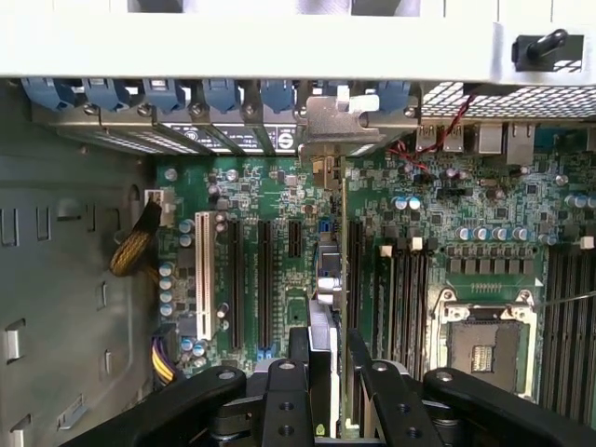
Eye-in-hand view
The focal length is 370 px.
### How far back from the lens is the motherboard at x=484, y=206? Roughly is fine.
Approx. 254 mm.

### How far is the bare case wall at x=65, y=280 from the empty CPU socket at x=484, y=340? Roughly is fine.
Approx. 263 mm.

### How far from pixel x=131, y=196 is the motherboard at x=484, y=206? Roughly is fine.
Approx. 236 mm.

